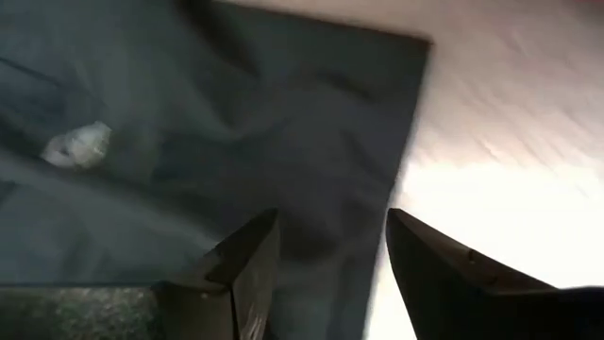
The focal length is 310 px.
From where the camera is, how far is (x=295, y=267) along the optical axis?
0.16 meters

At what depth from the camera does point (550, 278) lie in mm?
149

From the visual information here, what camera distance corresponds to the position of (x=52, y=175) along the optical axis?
18.1cm

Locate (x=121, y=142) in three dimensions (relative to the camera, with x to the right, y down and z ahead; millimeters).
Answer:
(-110, -18, 182)

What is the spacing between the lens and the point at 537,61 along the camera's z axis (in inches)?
5.84

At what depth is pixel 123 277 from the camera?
17.8 cm

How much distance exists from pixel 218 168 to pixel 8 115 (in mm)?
142

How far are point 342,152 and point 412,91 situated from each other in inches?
1.93

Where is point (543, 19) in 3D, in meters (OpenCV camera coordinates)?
(0.117, -0.075, 0.148)

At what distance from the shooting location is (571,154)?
0.15 metres

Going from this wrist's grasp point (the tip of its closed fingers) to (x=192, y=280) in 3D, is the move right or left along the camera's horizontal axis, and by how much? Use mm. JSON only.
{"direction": "left", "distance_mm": 31}

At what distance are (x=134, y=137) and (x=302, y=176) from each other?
0.10 m

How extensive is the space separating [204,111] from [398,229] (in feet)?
0.42

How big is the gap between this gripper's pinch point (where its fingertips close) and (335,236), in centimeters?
5.8

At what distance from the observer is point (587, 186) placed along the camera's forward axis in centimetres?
14.7

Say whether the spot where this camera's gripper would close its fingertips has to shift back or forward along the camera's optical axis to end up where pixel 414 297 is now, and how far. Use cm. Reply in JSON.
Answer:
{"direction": "back", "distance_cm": 2.5}

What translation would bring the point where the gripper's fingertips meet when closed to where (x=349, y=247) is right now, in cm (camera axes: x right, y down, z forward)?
(1.4, 2.3, 5.6)

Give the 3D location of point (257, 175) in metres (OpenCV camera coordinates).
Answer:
(-0.026, 0.002, 0.172)

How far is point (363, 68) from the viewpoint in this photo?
0.538ft

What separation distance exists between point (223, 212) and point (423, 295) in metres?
0.12

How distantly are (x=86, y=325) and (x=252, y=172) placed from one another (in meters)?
0.14

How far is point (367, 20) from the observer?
16.2 centimetres
